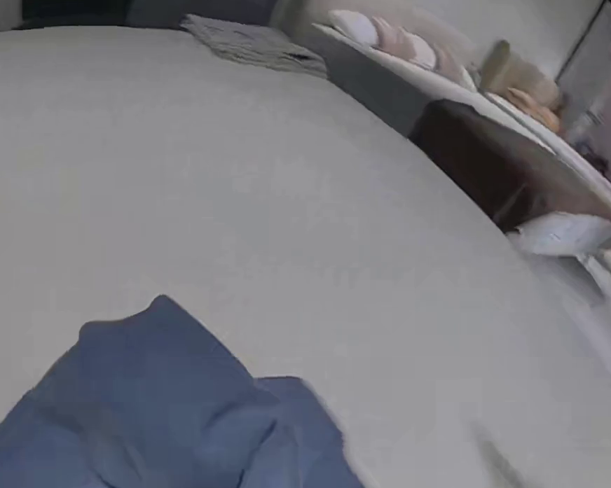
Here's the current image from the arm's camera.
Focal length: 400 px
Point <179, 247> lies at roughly 33.0 cm from the camera.
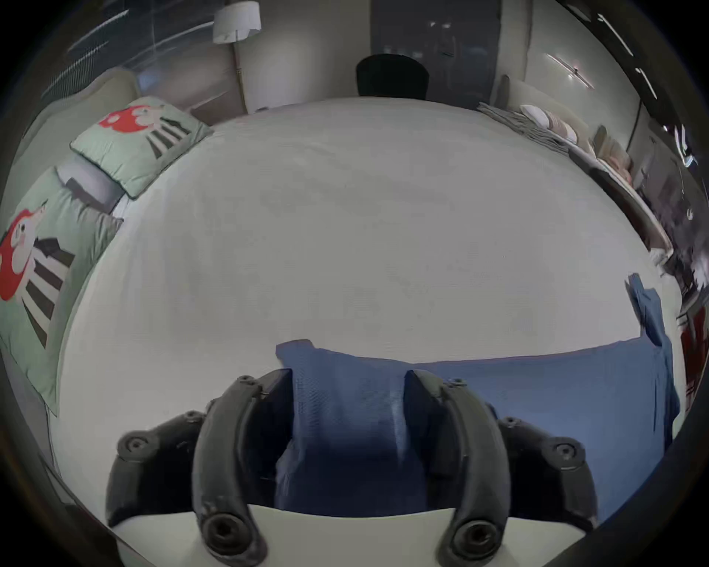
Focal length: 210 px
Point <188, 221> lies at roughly 19.9 cm from the camera.
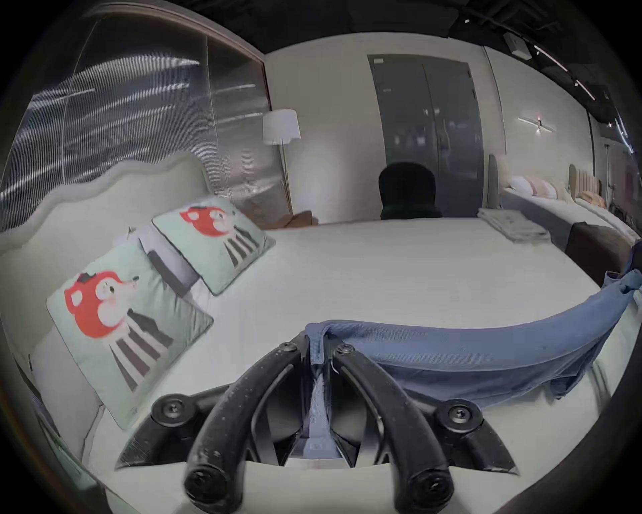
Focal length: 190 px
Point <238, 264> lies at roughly 66.4 cm from the camera.
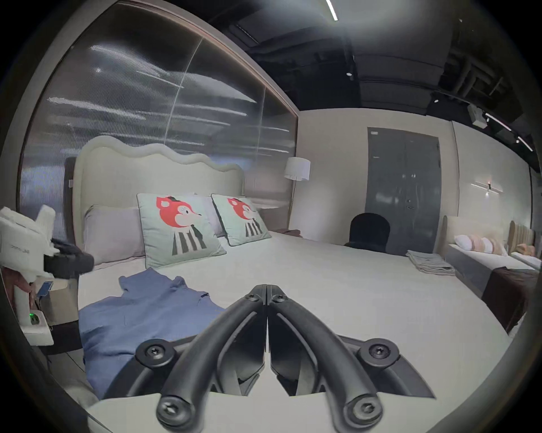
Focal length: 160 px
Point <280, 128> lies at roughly 234.8 cm from the camera.
